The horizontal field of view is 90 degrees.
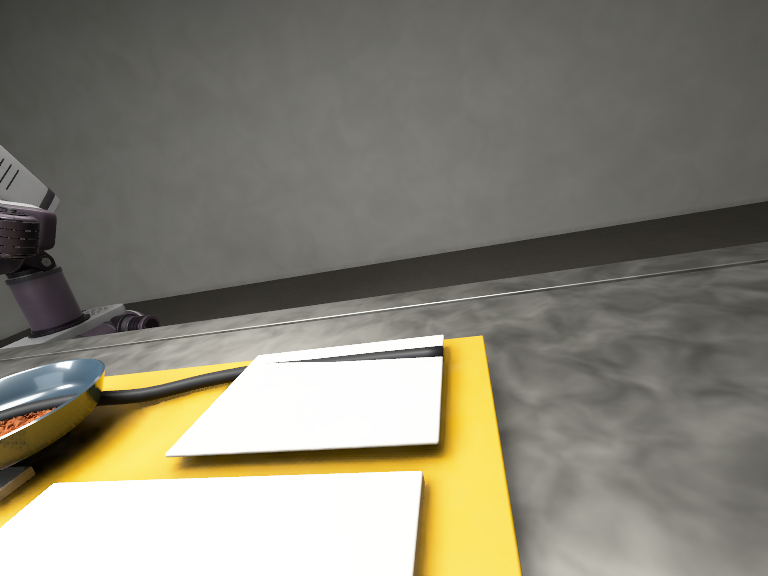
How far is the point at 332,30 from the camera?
10.716 feet

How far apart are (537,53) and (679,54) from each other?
103.9cm

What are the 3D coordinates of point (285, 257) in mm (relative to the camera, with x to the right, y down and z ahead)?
(-1038, -322, 4050)

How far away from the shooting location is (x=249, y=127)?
143.97 inches

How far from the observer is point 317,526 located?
0.714 feet

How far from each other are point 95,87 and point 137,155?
70.4cm

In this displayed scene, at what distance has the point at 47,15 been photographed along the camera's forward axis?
3621 millimetres

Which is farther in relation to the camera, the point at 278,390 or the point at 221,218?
the point at 221,218

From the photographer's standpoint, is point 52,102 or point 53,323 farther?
point 52,102

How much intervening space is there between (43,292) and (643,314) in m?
1.777

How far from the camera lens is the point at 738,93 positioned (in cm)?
295.0

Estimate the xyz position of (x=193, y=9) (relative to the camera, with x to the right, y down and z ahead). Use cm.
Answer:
(-168.2, -245.9, 339.2)

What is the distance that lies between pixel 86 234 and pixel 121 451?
515.6 cm

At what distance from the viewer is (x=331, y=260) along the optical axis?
13.038 feet

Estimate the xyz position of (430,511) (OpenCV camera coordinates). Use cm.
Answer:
(2.7, 13.1, 22.5)

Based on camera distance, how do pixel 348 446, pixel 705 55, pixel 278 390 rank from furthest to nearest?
pixel 705 55 → pixel 278 390 → pixel 348 446

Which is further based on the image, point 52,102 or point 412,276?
point 52,102

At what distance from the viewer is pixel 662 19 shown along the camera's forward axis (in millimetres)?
2877

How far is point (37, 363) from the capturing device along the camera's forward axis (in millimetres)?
754

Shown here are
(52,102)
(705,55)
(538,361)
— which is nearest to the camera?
(538,361)

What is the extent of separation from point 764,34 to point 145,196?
218.04 inches

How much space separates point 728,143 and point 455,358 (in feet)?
13.073

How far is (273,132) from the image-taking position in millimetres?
3635
